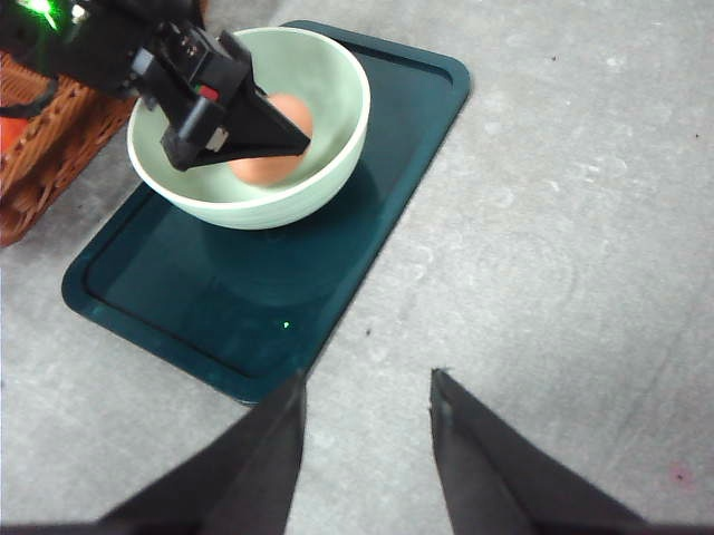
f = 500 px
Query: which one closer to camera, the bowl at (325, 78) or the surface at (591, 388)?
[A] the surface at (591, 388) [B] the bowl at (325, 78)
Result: [A]
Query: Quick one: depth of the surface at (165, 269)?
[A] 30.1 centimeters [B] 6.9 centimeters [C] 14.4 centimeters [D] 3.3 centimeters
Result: [A]
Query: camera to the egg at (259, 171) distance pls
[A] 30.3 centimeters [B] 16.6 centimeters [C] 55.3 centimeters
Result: [A]
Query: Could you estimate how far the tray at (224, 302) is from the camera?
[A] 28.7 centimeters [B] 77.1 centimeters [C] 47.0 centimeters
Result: [A]
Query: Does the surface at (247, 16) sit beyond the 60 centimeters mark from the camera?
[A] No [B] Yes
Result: [A]
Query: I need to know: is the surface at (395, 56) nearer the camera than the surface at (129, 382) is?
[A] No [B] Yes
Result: [A]
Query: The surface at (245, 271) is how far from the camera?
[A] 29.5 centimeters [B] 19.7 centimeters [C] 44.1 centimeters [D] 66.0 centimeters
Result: [A]
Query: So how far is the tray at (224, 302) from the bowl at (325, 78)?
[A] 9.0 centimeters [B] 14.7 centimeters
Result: [B]
